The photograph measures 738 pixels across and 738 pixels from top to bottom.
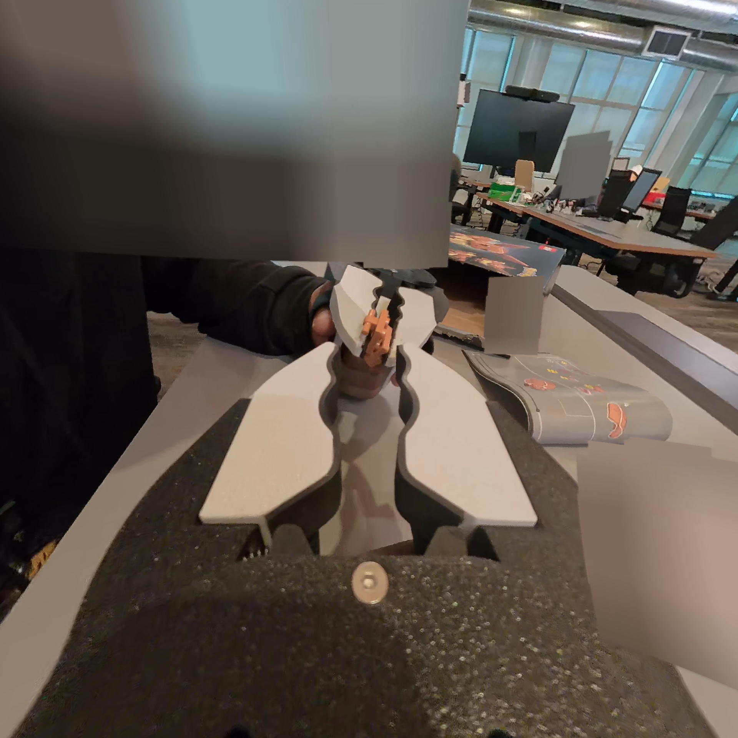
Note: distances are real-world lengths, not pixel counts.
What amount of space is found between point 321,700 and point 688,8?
6919mm

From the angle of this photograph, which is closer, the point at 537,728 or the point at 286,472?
the point at 537,728

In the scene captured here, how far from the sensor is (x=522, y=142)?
2974mm

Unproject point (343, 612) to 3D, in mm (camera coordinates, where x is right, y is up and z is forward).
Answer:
(-4, -36, 46)

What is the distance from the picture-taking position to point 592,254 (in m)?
2.172

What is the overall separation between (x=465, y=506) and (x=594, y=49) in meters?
7.948

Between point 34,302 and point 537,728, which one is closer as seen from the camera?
point 537,728

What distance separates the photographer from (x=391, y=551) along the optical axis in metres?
0.192

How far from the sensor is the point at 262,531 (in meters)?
0.062

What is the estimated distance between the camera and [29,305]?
19.9cm

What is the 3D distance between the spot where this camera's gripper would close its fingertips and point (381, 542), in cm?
13.1

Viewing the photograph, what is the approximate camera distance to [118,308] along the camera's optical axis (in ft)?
0.857

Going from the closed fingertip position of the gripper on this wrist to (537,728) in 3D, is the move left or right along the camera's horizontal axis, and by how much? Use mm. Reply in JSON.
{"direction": "right", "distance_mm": 20}

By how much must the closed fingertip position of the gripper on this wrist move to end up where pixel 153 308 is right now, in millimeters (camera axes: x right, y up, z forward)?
(-244, 59, 208)

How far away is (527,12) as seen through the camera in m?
4.378

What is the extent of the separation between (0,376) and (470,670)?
0.272 meters

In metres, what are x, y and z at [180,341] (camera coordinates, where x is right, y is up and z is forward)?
(-1.092, 0.159, 1.790)

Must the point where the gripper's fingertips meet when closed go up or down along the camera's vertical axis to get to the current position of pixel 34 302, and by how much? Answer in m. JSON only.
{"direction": "up", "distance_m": 0.034}

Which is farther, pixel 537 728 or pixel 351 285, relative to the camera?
pixel 351 285

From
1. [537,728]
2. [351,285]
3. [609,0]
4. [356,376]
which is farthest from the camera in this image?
[609,0]

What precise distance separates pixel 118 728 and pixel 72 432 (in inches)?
10.50

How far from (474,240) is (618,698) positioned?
615 mm

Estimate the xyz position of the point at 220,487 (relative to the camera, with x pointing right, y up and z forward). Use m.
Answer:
(-0.033, -0.026, 0.068)

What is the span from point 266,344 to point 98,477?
174 millimetres

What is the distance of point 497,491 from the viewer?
0.069m

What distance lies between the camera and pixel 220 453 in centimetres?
7.6

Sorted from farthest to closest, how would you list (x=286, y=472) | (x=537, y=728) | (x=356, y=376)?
(x=356, y=376) > (x=286, y=472) > (x=537, y=728)
